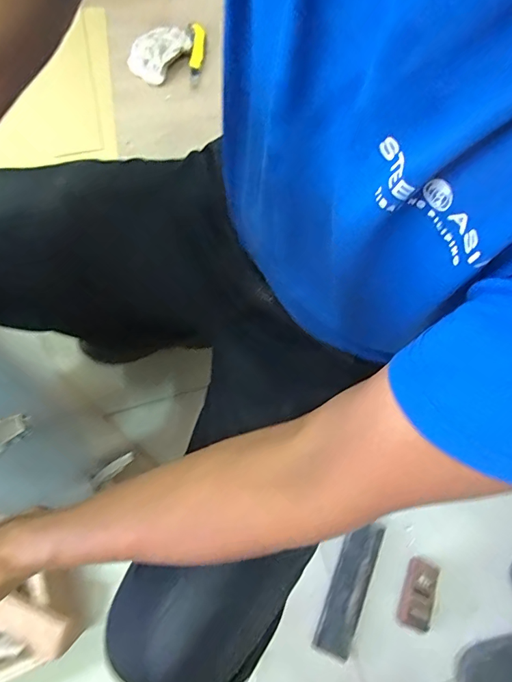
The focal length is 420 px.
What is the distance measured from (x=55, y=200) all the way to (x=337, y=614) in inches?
29.12

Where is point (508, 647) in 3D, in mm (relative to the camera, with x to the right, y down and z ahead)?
(419, 509, 700)

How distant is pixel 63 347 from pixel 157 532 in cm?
59.2

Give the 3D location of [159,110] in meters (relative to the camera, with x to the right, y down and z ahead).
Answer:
(-0.225, -0.539, 0.986)

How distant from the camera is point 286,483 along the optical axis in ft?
0.86

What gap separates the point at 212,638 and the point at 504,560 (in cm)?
64.0

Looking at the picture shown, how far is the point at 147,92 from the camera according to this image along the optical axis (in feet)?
3.26

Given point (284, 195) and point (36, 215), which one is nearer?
point (284, 195)

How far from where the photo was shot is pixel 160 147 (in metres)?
0.95

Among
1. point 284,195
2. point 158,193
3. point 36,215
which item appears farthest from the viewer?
point 158,193

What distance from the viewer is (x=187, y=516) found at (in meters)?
0.28

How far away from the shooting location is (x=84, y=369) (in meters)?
0.81

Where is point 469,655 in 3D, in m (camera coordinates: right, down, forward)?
(0.359, 0.528, 0.706)

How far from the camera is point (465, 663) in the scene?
69.9 cm

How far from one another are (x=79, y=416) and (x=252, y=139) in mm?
657

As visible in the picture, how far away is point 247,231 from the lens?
0.37m

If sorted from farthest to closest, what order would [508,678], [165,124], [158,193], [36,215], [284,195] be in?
[165,124] → [508,678] → [158,193] → [36,215] → [284,195]

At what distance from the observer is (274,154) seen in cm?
26.7

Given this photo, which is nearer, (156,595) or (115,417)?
(156,595)

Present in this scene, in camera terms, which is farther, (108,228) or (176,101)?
(176,101)

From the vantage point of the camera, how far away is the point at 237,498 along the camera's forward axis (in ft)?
0.90

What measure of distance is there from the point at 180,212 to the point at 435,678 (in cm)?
80.8

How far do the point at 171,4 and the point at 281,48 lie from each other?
1037 mm
